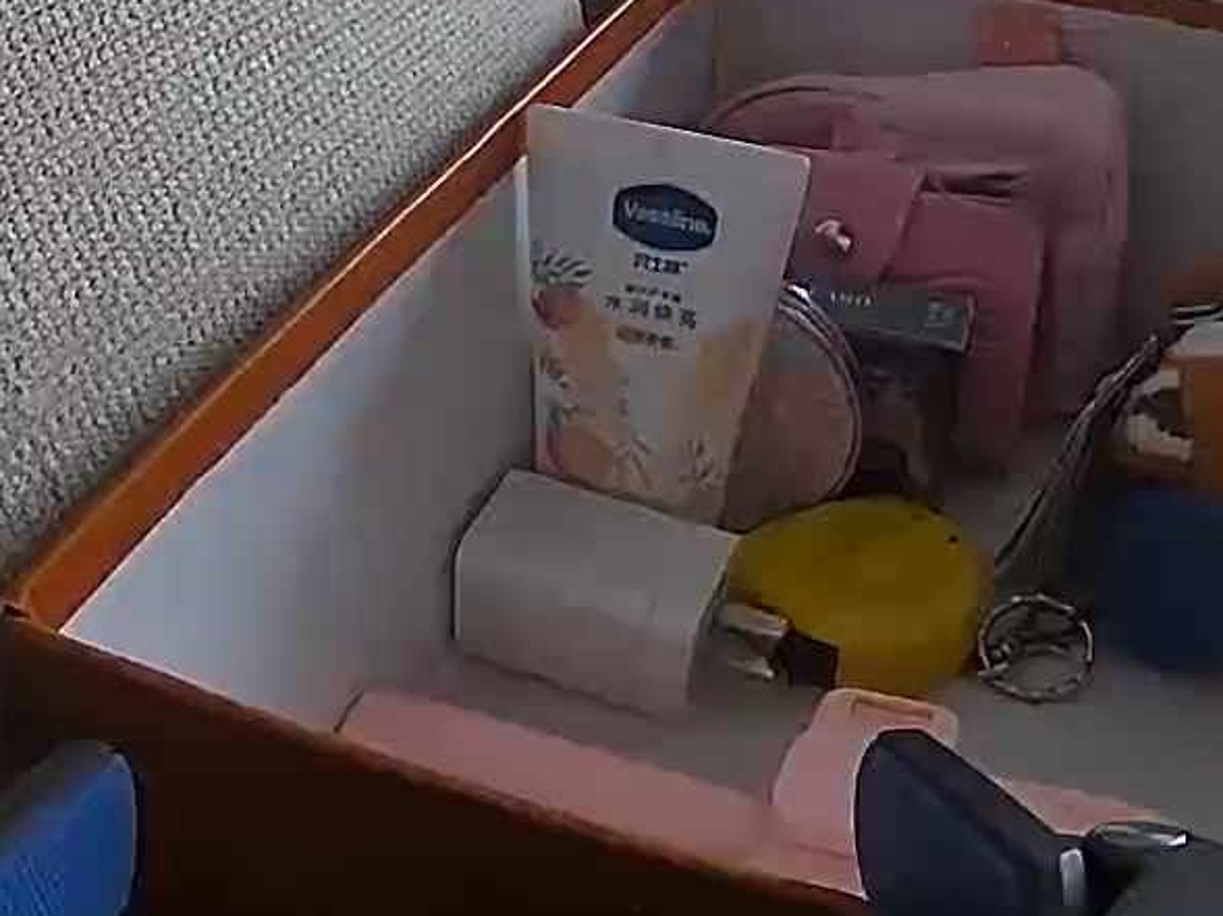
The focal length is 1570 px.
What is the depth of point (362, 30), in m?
0.324
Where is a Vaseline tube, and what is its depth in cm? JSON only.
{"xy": [642, 322], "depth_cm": 31.7}
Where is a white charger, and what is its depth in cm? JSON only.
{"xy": [592, 590], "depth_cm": 30.9}
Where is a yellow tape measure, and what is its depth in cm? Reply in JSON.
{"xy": [860, 590], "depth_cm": 31.9}
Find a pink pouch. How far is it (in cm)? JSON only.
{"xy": [976, 219], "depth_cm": 35.5}
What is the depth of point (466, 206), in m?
0.307
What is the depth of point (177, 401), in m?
0.276
